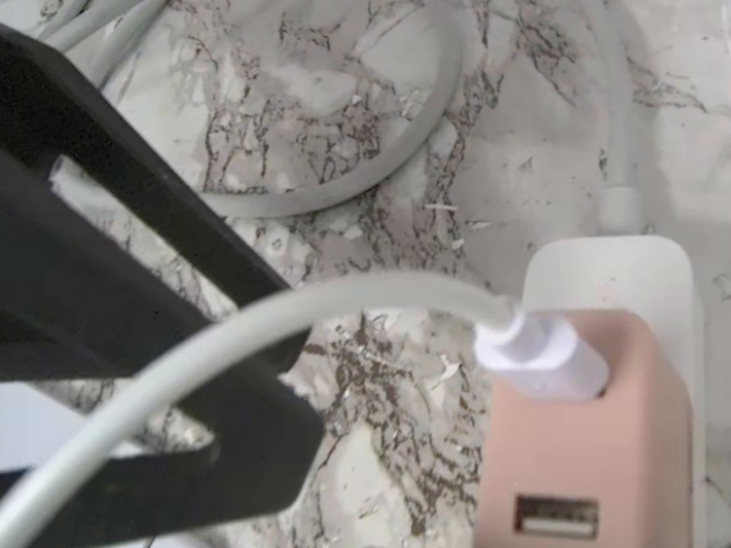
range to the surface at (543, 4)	23 cm
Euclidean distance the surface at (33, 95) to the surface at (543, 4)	16 cm
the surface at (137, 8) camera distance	34 cm
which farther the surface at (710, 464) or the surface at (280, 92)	the surface at (280, 92)
